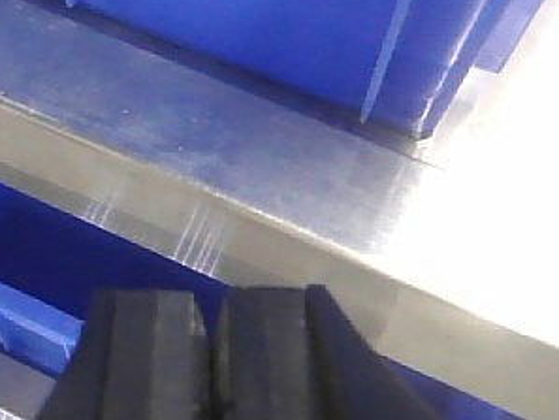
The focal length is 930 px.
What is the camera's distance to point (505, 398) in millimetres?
283

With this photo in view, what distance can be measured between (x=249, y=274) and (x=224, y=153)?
0.139 feet

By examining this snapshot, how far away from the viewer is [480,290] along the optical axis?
256mm

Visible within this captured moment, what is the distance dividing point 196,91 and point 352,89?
4.7cm

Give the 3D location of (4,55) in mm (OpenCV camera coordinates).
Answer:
(-84, -47, 277)

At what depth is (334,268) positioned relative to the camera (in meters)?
0.27

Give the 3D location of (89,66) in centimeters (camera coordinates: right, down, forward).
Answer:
(-5.8, -4.3, 27.7)

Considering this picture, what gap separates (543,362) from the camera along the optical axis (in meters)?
0.26

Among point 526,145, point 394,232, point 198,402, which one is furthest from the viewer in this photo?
point 526,145

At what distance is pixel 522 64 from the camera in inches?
12.35

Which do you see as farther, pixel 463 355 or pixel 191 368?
pixel 463 355

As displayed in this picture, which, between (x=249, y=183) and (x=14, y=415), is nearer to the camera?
(x=249, y=183)

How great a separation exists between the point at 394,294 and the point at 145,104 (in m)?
0.09

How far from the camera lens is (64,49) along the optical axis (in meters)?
0.28

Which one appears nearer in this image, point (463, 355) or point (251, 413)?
point (251, 413)

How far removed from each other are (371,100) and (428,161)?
0.03 metres

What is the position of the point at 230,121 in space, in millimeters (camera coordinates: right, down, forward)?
(-14, -26, 274)

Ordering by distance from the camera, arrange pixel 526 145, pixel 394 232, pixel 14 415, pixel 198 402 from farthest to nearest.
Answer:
1. pixel 14 415
2. pixel 526 145
3. pixel 394 232
4. pixel 198 402

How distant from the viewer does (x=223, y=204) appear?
26.5cm

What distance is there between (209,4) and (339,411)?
0.20 meters

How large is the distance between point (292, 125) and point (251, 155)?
0.054 ft

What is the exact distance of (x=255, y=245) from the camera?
0.28m

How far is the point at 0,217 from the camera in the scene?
754mm
